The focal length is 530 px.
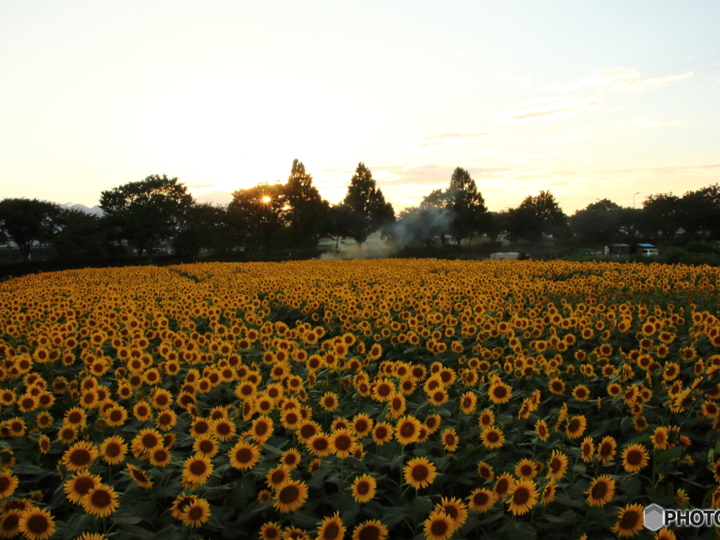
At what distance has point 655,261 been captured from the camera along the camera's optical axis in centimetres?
1905

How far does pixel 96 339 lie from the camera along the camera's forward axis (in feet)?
19.8

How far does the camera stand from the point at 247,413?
11.5 ft

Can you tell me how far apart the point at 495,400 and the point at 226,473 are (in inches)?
73.0

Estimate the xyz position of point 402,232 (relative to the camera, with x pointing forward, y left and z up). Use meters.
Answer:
(65.48, -5.34, 4.73)

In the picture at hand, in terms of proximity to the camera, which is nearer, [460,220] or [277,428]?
[277,428]

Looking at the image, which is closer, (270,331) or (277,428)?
(277,428)

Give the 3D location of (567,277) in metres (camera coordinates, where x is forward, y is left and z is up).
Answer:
(14.24, -5.67, -0.22)

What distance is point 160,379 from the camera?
464cm

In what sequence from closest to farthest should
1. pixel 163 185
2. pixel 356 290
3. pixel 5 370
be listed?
1. pixel 5 370
2. pixel 356 290
3. pixel 163 185

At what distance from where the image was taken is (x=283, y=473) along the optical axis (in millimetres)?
2736

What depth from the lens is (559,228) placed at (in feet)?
259

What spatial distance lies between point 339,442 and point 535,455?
1.17 metres

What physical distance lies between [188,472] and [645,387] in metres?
3.37

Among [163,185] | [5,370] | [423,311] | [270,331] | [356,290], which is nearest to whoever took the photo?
[5,370]

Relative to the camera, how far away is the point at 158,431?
11.6 ft

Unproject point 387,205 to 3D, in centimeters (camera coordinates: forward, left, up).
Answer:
(6892, -365, 849)

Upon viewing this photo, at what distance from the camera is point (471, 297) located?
344 inches

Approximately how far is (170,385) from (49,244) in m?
59.1

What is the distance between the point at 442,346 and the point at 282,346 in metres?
1.68

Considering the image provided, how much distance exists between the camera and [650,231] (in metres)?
66.0

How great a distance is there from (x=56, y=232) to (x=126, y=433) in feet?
202

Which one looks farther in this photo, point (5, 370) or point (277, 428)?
point (5, 370)
